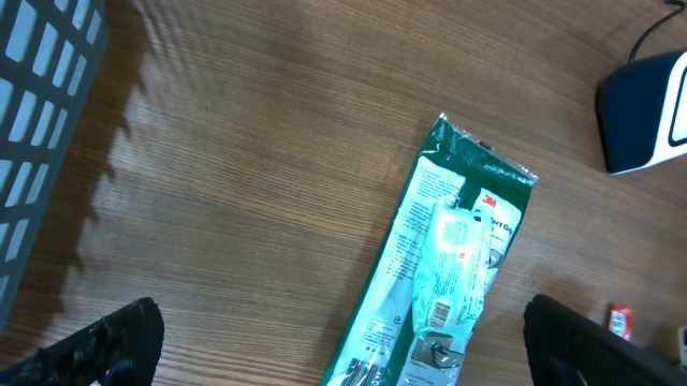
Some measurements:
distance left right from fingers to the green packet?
Right: 1.4 inches.

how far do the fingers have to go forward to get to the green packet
5.7 inches.

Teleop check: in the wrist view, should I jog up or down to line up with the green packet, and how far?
Down: 7.7 inches.

